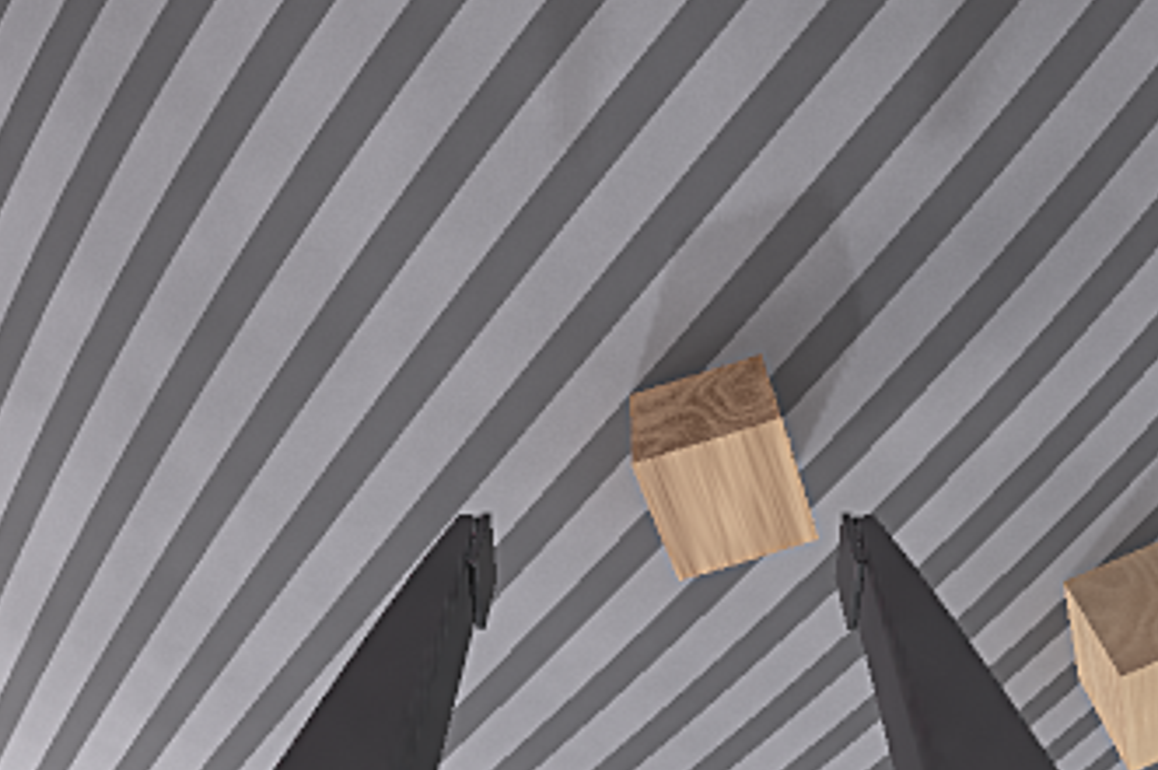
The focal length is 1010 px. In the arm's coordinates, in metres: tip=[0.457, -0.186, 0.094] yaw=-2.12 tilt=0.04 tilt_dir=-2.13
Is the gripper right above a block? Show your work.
Block: pixel (718, 467)
Going straight down, the gripper lands at: (661, 482)
Error right in the picture ≈ 0.011 m
Error up in the picture ≈ 0.003 m
Picture right, in the arm's axes = (cos(yaw), sin(yaw)) = (cos(-2.12), sin(-2.12)) = (-0.522, -0.853)
Picture up, in the arm's axes = (-sin(yaw), cos(yaw)) = (0.853, -0.522)
Move = error right × picture right + error up × picture up = 0.011 × (-0.522, -0.853) + 0.003 × (0.853, -0.522) = (-0.003, -0.011) m
Goal = tip + move = (0.457, -0.186) + (-0.003, -0.011) = (0.454, -0.197) m
Distance to move = √((-0.003)² + (-0.011)²) = 0.011 m
Lined up (within 0.02 m)? 0.011 < 0.02, so yes
